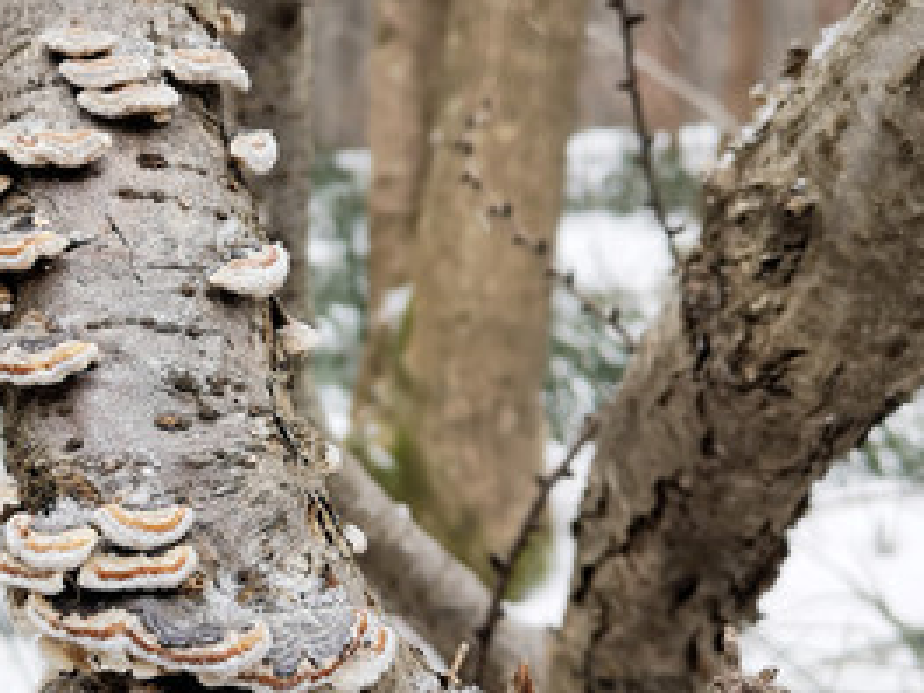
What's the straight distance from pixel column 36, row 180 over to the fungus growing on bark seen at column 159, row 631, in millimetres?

About 141mm.

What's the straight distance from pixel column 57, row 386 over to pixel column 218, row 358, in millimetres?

About 44mm.

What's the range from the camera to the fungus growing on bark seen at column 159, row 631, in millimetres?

About 439mm.

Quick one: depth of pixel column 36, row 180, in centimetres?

About 51.2cm.

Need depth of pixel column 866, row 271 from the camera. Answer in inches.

About 22.6in.

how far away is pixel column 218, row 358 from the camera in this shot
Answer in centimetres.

About 49.5cm.

